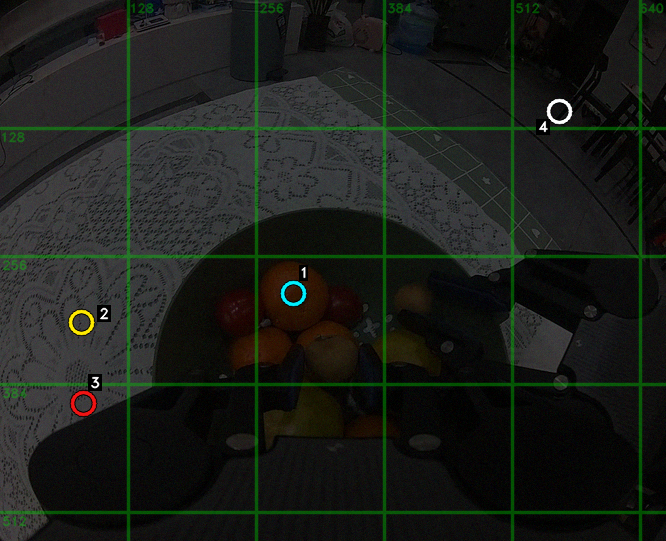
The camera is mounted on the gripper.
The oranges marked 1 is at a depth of 18 centimeters.
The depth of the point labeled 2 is 19 centimeters.
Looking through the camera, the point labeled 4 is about 208 centimeters away.
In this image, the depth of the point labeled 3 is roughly 17 centimeters.
